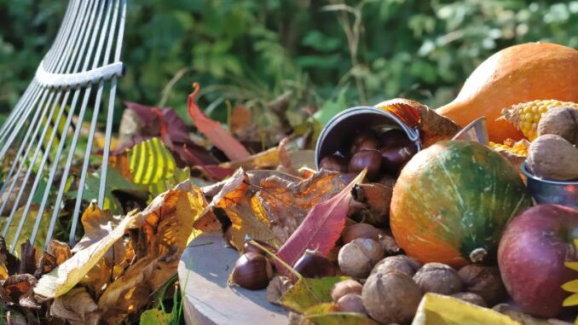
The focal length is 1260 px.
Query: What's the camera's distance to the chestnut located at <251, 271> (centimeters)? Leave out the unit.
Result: 88.3
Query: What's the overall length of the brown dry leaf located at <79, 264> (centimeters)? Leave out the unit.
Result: 9.6
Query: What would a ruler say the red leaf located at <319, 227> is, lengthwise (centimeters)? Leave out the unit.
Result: 9.2
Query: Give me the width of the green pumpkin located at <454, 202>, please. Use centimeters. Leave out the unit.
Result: 9.3
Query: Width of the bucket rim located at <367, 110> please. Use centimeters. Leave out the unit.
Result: 7.4
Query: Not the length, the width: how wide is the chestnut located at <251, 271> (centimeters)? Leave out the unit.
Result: 2.9
